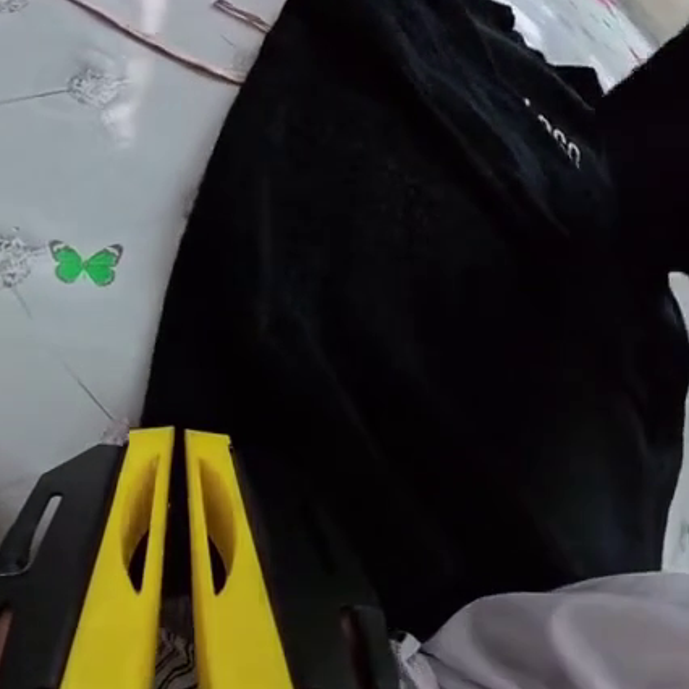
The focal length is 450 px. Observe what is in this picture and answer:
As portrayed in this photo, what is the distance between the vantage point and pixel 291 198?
0.372 m

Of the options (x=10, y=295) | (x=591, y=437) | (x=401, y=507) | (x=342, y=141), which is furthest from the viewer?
(x=591, y=437)

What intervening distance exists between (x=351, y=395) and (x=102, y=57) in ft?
1.221

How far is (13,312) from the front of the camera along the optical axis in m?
0.245

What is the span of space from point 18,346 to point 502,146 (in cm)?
53.5

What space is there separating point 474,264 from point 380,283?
0.410 feet

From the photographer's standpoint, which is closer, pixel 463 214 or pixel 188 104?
pixel 188 104

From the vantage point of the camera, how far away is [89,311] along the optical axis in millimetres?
275

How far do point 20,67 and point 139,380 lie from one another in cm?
31.4

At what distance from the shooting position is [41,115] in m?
0.299

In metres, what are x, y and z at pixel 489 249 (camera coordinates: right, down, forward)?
(0.149, -0.097, 0.466)

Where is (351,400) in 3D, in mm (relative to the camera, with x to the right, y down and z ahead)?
(6, 39, 327)

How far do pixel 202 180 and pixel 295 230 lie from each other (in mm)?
84

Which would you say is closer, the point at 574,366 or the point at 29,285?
the point at 29,285

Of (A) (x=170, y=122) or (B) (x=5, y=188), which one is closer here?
(B) (x=5, y=188)

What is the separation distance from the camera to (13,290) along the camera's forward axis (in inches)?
9.81

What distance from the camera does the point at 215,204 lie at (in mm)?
334

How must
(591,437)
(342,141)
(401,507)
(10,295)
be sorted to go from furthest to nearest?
(591,437)
(342,141)
(401,507)
(10,295)

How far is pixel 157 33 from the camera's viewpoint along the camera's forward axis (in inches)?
14.87

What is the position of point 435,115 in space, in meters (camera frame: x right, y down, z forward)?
(0.110, -0.243, 0.474)

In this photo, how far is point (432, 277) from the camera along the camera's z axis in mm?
413

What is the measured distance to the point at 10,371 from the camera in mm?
235

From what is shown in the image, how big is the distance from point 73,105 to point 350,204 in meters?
0.249
